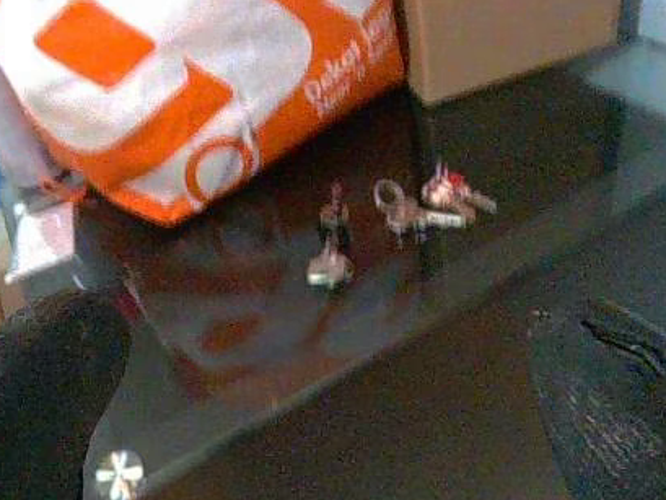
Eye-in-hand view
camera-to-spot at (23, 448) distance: 7 cm
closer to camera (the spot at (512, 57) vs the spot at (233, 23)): The spot at (233, 23)
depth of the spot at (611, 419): 8 cm
